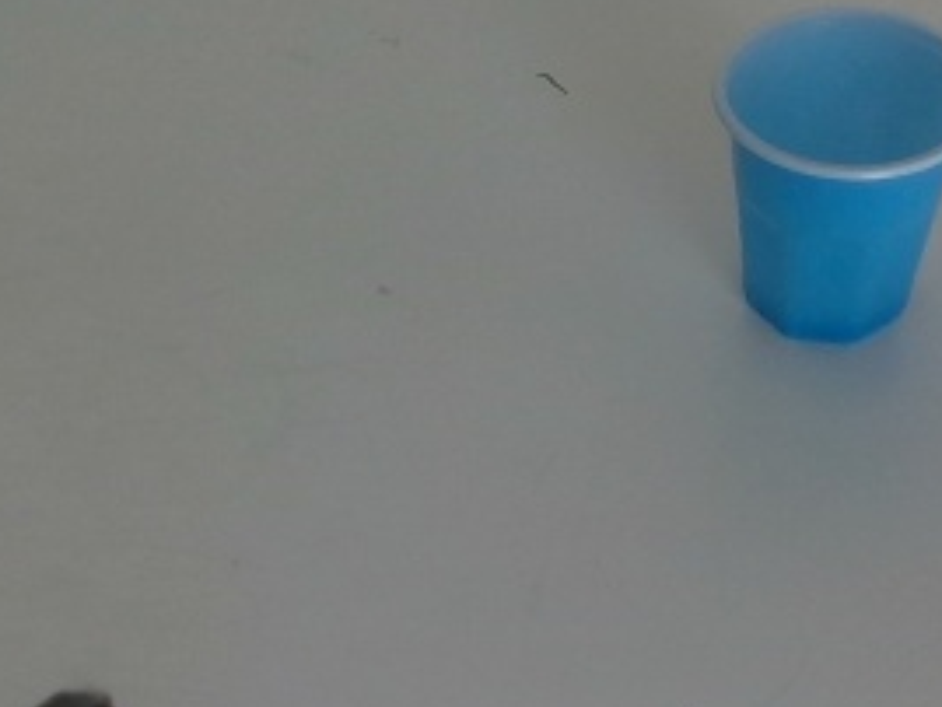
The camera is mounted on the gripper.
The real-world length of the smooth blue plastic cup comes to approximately 92 mm.
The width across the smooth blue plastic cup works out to 60 mm.
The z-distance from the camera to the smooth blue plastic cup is 461 mm.
